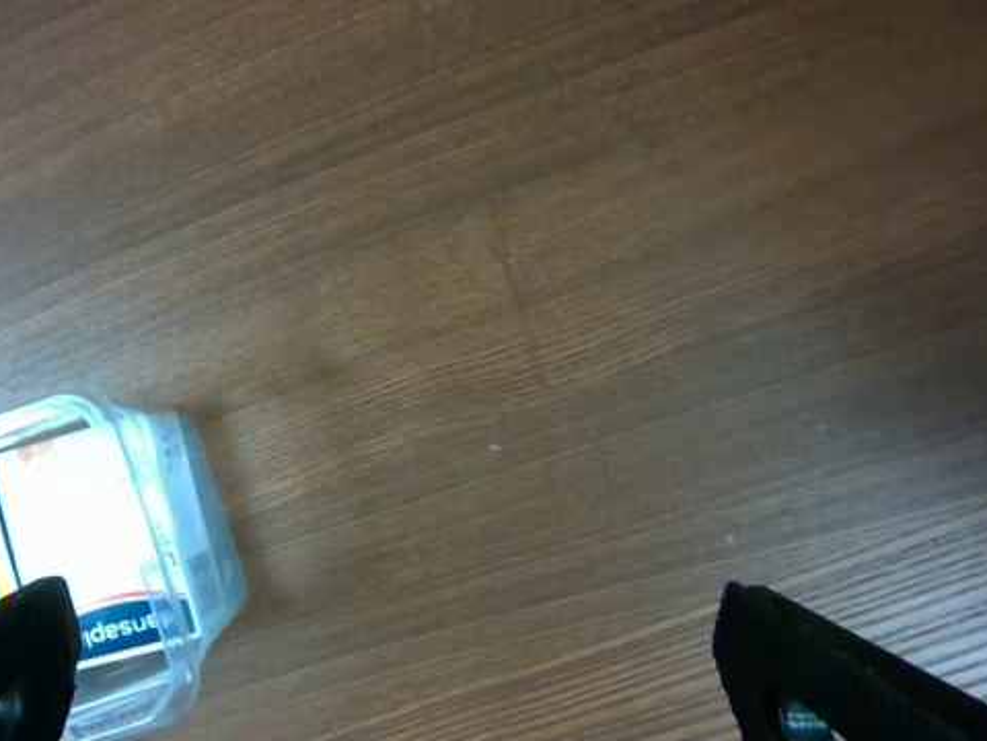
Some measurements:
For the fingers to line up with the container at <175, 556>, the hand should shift 110 millimeters left.
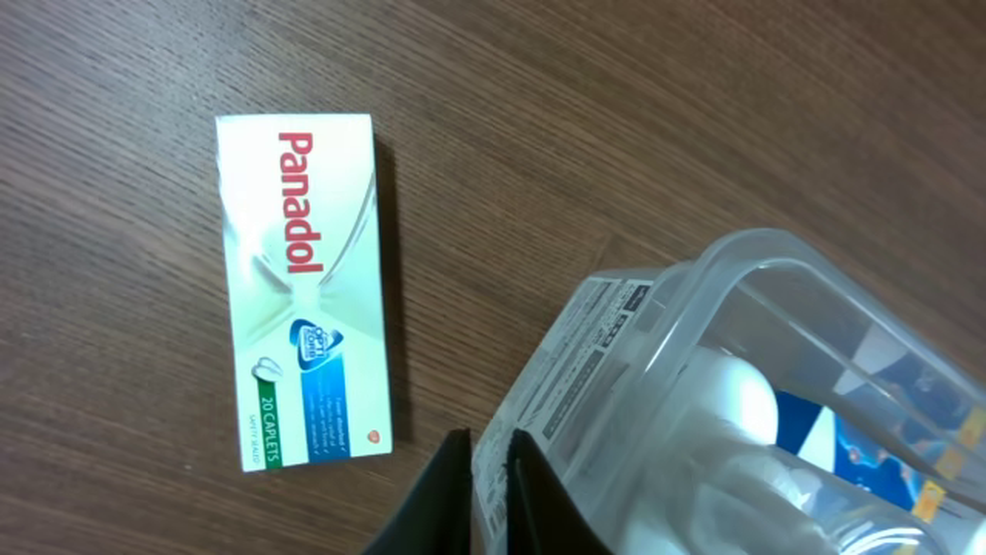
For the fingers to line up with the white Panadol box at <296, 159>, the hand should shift 66 millimeters left.
